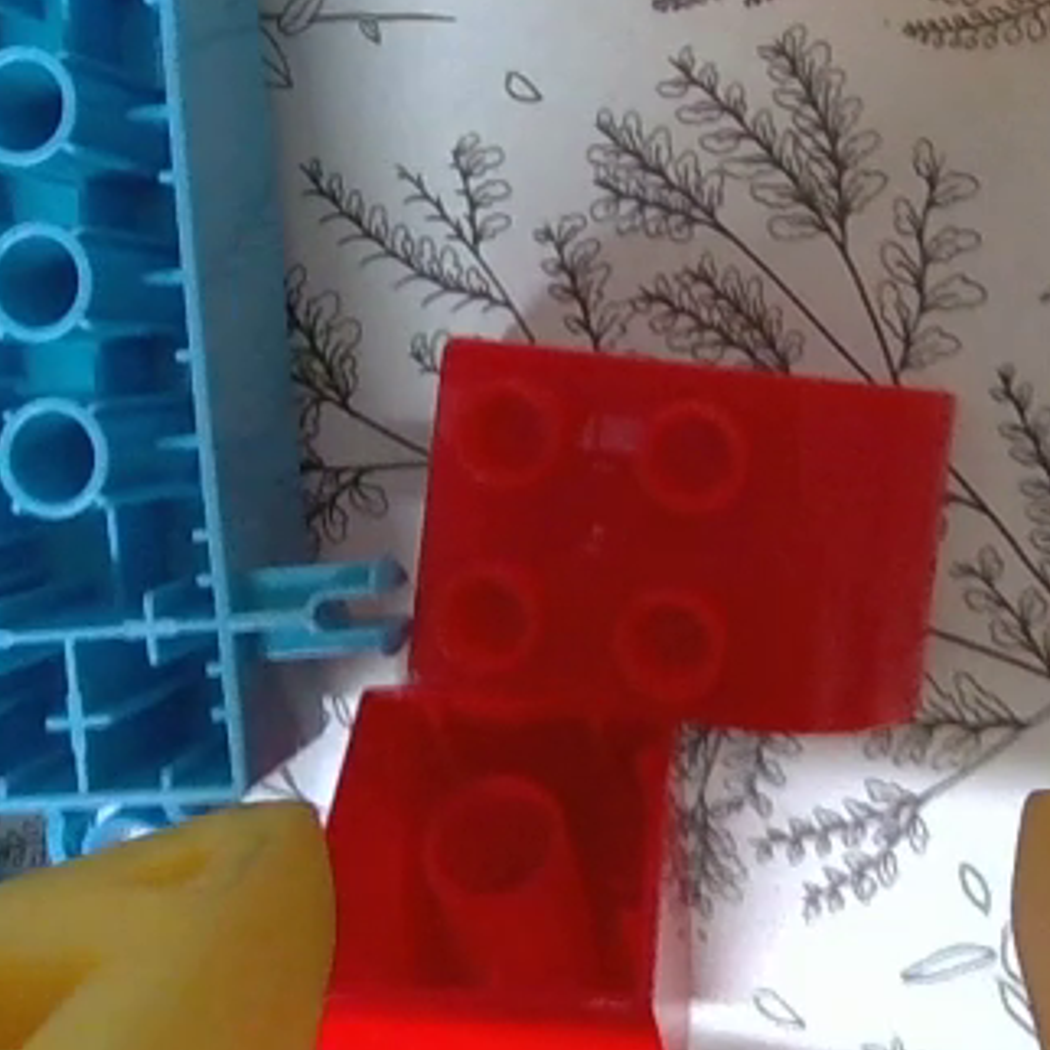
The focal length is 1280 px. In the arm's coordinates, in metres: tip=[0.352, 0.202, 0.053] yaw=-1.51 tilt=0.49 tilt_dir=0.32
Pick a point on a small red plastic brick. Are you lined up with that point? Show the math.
Small red plastic brick: at (660, 536)
Where the gripper would land: (710, 754)
Gap right in the picture ≈ -0.003 m
Gap up in the picture ≈ 0.022 m
Picture right, in the arm's axes = (cos(yaw), sin(yaw)) = (cos(-1.51), sin(-1.51)) = (0.061, -0.998)
Picture up, in the arm's axes = (-sin(yaw), cos(yaw)) = (0.998, 0.061)
Move = gap right * picture right + gap up * picture up = -0.003 * (0.061, -0.998) + 0.022 * (0.998, 0.061) = (0.022, 0.004) m
Goal = tip + move = (0.352, 0.202) + (0.022, 0.004) = (0.374, 0.206) m
Length of the move = sqrt(0.022^2 + 0.004^2) = 0.022 m
Lined up (within 0.02 m)? 0.022 >= 0.02, so no
